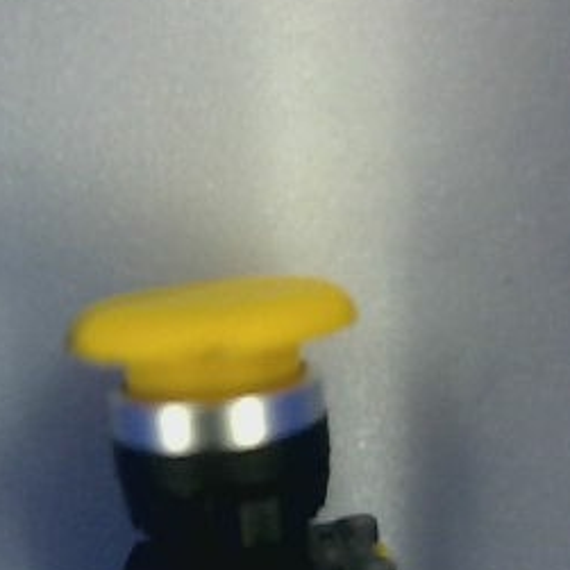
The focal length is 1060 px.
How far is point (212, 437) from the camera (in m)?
0.135
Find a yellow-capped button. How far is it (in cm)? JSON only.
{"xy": [221, 337], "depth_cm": 13.5}
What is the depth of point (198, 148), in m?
0.165
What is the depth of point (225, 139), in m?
0.164
